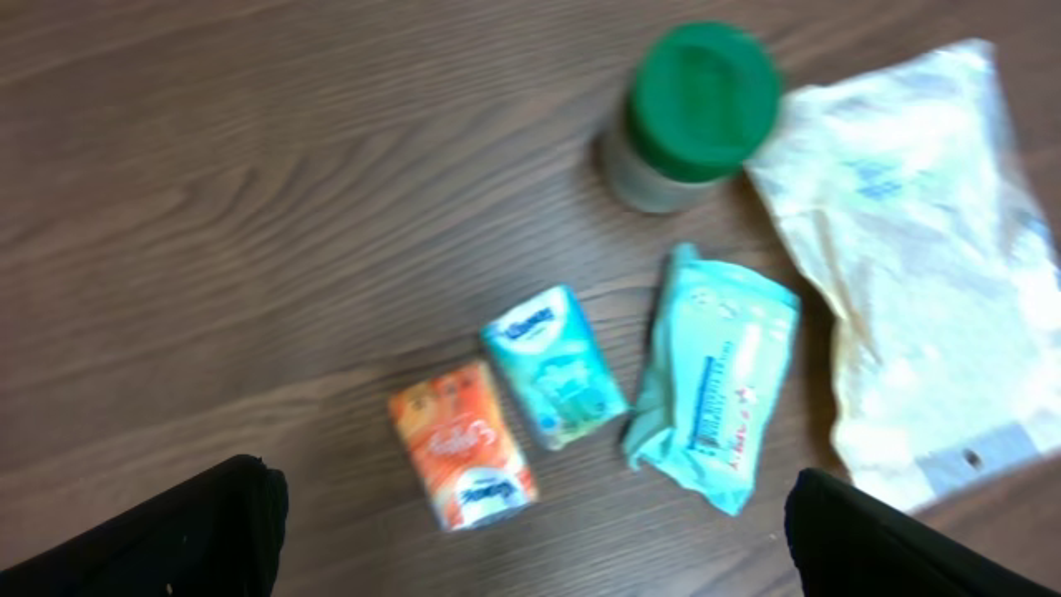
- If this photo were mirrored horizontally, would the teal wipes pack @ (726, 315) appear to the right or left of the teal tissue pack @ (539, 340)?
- Left
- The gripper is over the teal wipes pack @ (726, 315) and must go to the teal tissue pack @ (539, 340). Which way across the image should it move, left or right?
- Left
